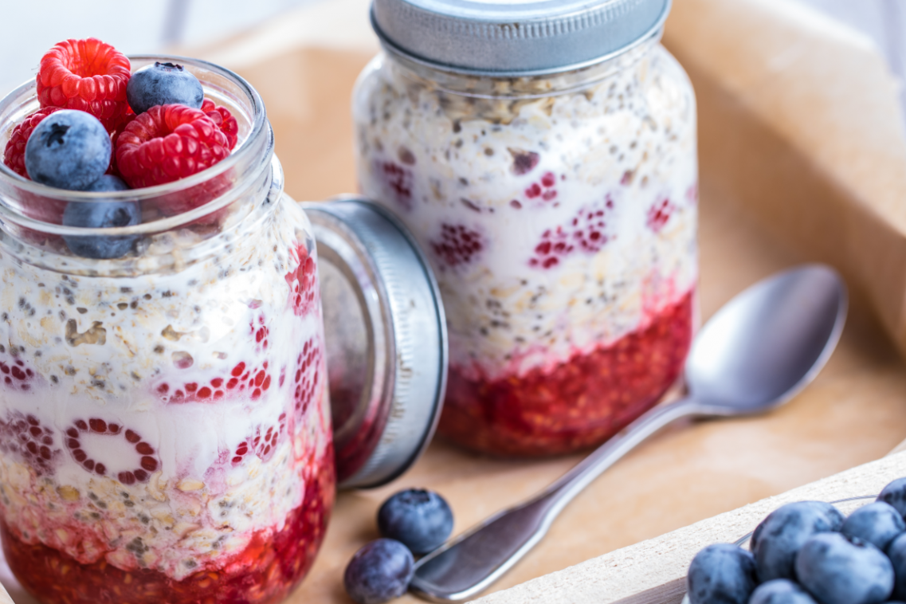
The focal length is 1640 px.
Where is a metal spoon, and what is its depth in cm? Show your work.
Pixel: (717, 384)
Edges: (421, 594), (841, 284)
Size in pixels = √((841 - 421)² + (594 - 284)²) = 522 px
True size ≈ 14.1 cm
Distance = focal length × true size / size in pixels = 1640 × 14.1 / 522 = 44.3 cm
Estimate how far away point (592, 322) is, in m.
0.396
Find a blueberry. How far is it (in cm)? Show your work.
Pixel: (844, 573)
Edges: (798, 554), (892, 591)
Size in pixels = √((892 - 798)² + (591 - 554)²) = 101 px
True size ≈ 1.8 cm
Distance = focal length × true size / size in pixels = 1640 × 1.8 / 101 = 29.2 cm
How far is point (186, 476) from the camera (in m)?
0.337
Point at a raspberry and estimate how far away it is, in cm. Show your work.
Pixel: (171, 145)
Edges: (116, 159), (234, 127)
Size in pixels = √((234 - 116)² + (159 - 127)²) = 122 px
True size ≈ 2.4 cm
Distance = focal length × true size / size in pixels = 1640 × 2.4 / 122 = 32.3 cm
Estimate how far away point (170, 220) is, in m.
0.315
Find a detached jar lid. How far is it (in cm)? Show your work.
Pixel: (379, 339)
Edges: (361, 198), (390, 480)
Size in pixels = √((390 - 361)² + (480 - 198)²) = 283 px
True size ≈ 6.7 cm
Distance = focal length × true size / size in pixels = 1640 × 6.7 / 283 = 38.8 cm
